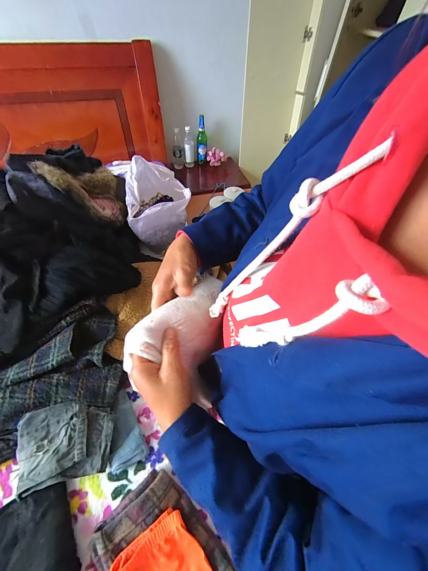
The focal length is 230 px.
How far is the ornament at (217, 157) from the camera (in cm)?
150.9
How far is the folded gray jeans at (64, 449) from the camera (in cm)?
51.3
